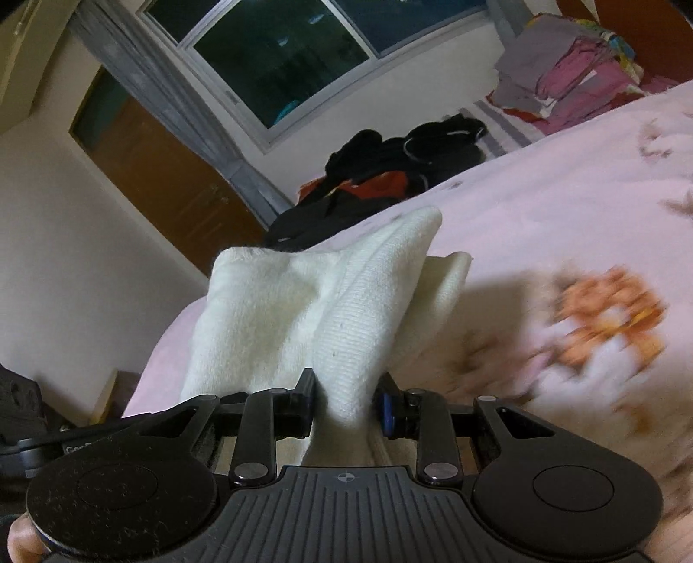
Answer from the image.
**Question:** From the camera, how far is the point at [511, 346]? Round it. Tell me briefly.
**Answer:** Depth: 0.2 meters.

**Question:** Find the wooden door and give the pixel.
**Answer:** [165, 182]

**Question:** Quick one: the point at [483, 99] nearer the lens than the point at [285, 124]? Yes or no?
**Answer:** yes

